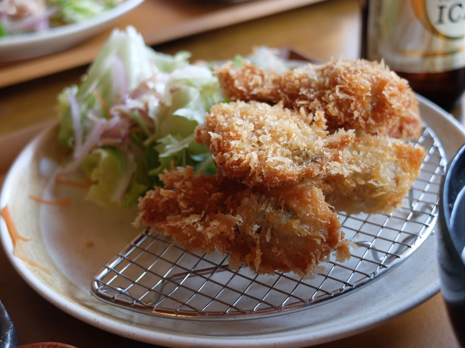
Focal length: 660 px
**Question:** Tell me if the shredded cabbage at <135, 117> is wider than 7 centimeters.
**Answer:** Yes.

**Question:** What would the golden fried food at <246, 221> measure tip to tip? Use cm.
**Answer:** 8.5

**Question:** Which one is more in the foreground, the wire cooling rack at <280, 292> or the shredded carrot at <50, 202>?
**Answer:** wire cooling rack

